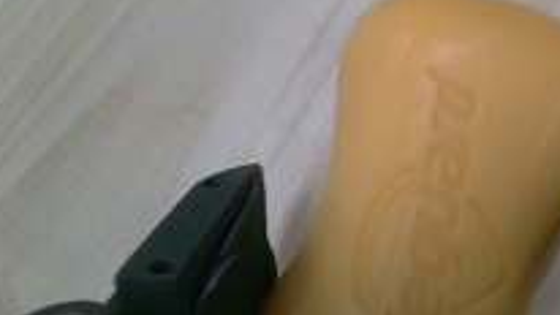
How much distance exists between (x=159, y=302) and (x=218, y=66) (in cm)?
7.3

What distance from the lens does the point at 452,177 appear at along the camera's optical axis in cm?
8.1

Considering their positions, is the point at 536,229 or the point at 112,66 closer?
the point at 536,229

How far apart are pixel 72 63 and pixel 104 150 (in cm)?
2.1

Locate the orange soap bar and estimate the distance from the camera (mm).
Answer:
(447, 251), 81 mm

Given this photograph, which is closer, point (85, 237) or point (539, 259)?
point (539, 259)

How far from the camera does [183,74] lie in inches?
5.27

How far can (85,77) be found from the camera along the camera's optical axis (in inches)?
5.45

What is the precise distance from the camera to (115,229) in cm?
13.1

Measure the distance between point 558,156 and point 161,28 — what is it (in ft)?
0.296

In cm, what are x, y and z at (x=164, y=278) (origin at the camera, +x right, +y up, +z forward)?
(-1.2, -1.3, 6.8)

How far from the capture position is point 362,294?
0.083m

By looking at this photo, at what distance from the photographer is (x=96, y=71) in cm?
13.8

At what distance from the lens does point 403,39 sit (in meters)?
0.087

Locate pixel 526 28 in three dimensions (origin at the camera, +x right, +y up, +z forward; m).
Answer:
(0.038, 0.020, 0.086)

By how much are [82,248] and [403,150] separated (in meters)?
0.079

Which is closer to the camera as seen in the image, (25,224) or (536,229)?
(536,229)

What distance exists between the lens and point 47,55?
5.55 inches
